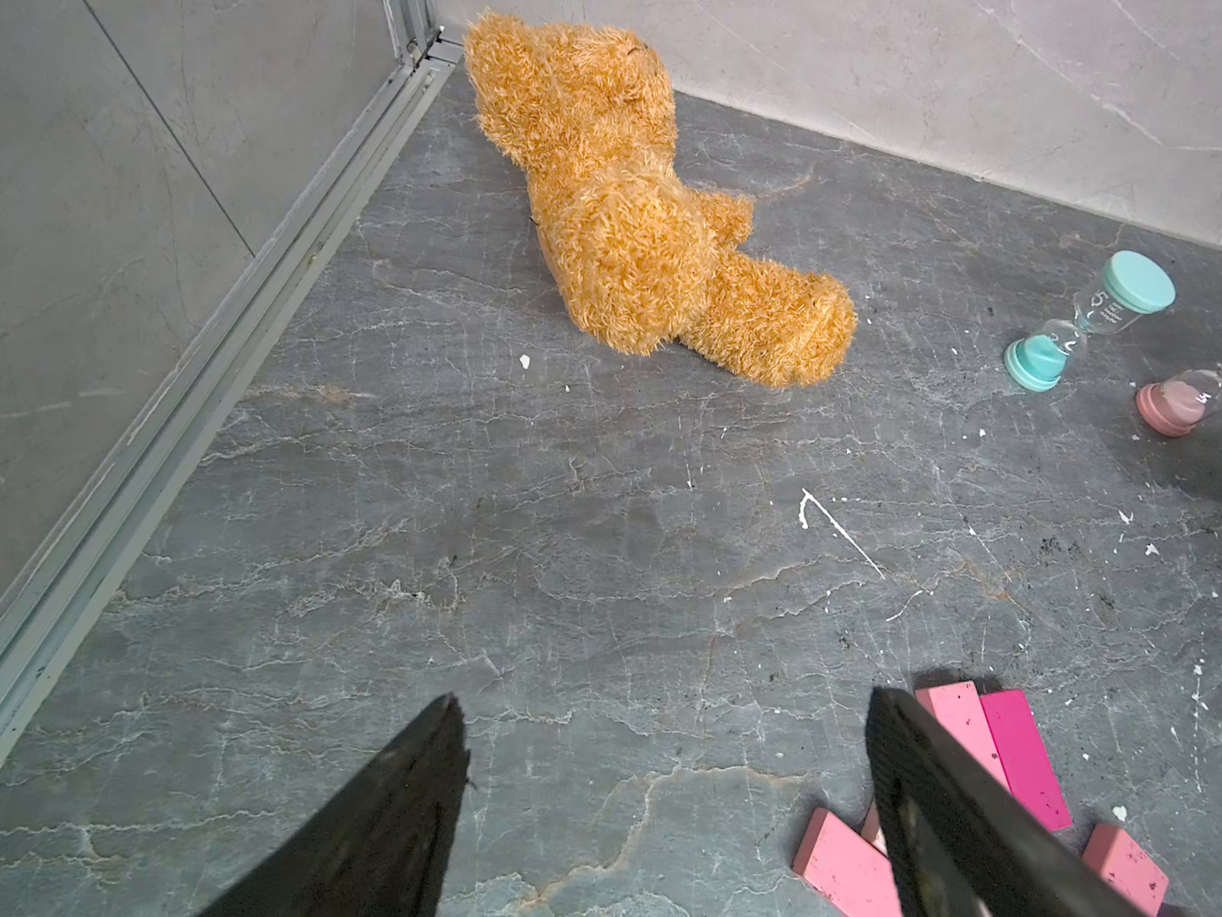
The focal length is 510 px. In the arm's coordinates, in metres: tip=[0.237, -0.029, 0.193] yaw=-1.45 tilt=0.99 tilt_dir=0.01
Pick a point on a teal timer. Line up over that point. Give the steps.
Teal timer: at (1087, 330)
Where the gripper would land: (614, 741)
Offset right in the picture ≈ 0.316 m
Offset up in the picture ≈ 0.235 m
Picture right, in the arm's axes = (cos(yaw), sin(yaw)) = (cos(-1.45), sin(-1.45)) = (0.121, -0.993)
Picture up, in the arm's axes = (-sin(yaw), cos(yaw)) = (0.993, 0.121)
Move = offset right × picture right + offset up × picture up = 0.316 × (0.121, -0.993) + 0.235 × (0.993, 0.121) = (0.272, -0.285) m
Goal = tip + move = (0.237, -0.029) + (0.272, -0.285) = (0.509, -0.314) m
Distance to move = √(0.272² + (-0.285)²) = 0.394 m
Lined up already (within 0.02 m)? 0.394 ≥ 0.02, so no
